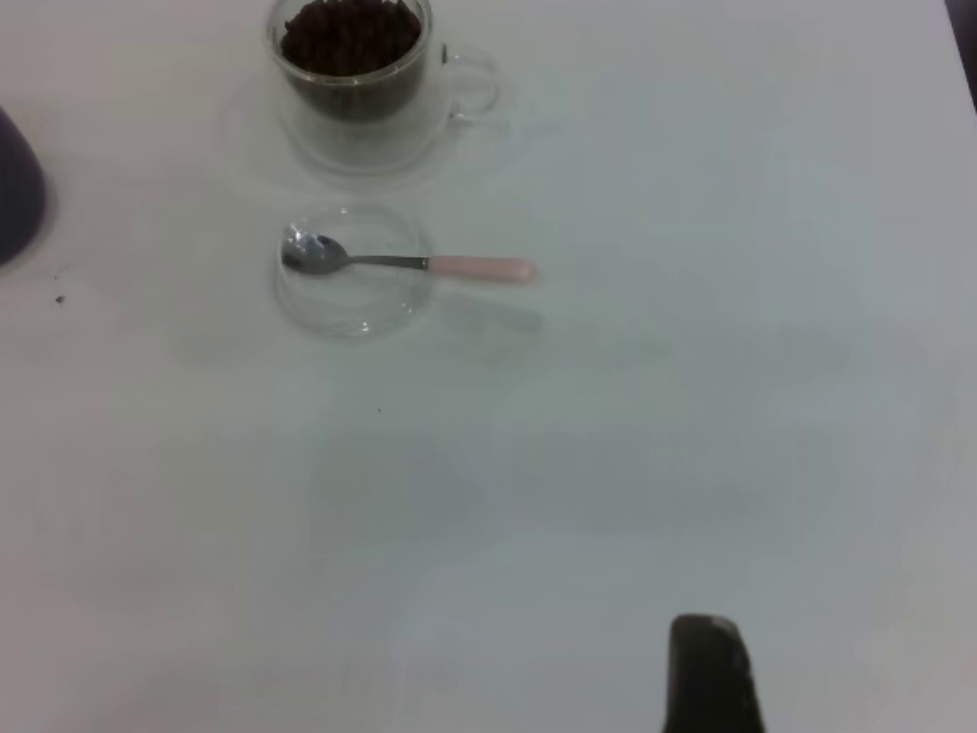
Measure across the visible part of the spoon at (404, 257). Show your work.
Actual size ≈ 13.4 cm
Edges: (281, 252), (530, 263)
Apparent size = sqrt((530 - 281)^2 + (263 - 252)^2) = 249 px
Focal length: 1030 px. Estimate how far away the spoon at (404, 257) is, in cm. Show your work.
Distance from the camera = focal length * actual size / apparent size = 1030 * 13.4 / 249 = 55.4 cm
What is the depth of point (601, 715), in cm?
44.6
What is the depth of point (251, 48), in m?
0.633
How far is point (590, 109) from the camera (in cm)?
60.9
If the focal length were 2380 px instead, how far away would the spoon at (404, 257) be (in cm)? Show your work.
Distance from the camera = focal length * actual size / apparent size = 2380 * 13.4 / 249 = 128.1 cm
